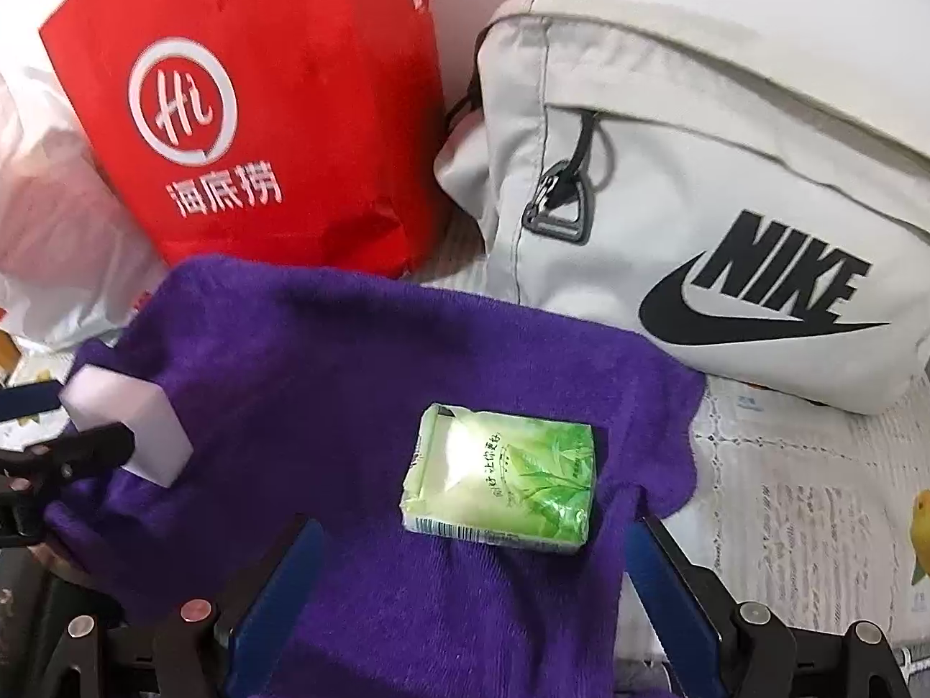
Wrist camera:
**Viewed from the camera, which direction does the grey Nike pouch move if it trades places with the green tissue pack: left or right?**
left

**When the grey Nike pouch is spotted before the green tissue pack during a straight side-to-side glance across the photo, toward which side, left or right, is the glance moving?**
left

